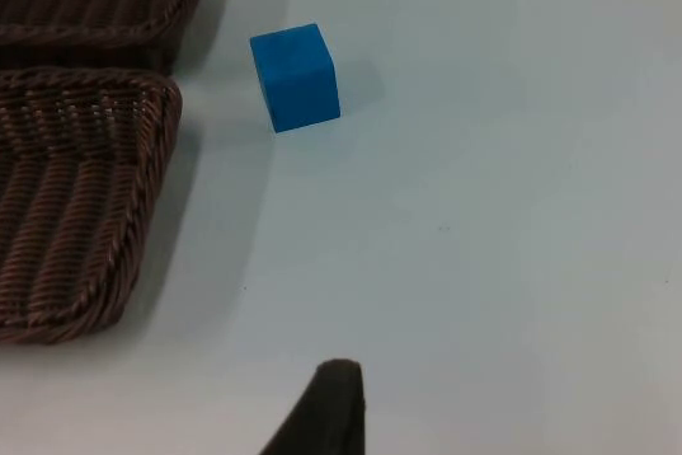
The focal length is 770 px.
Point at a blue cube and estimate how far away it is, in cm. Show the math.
Pixel: (295, 76)
Edge pixels: (285, 30), (309, 124)
Size in the image = √((309 − 285)² + (124 − 30)²) = 97 px
Actual size ≈ 6.8 cm
Distance from the camera = focal length × actual size / size in the image = 770 × 6.8 / 97 = 54.0 cm
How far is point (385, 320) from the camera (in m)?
0.445
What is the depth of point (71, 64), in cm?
54.2
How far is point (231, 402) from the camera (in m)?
0.416
